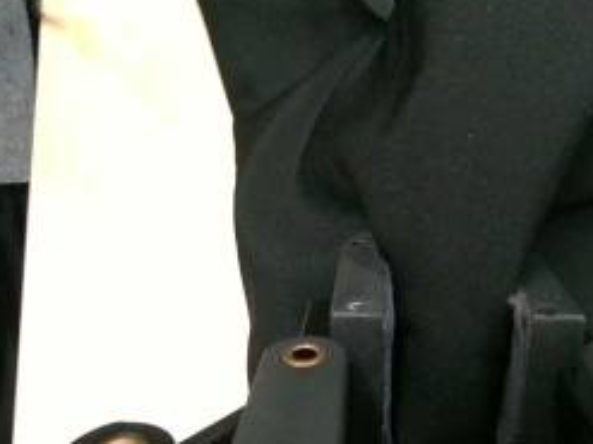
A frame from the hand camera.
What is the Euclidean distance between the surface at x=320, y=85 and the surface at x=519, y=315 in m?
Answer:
0.084
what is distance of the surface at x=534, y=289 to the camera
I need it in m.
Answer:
0.074
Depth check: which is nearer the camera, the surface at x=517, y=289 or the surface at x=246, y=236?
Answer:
surface at x=517, y=289
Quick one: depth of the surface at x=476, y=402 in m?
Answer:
0.077
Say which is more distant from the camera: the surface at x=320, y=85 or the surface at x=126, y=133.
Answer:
surface at x=126, y=133
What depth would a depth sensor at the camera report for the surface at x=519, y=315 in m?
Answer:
0.072
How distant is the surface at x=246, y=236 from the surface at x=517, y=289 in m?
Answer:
0.076
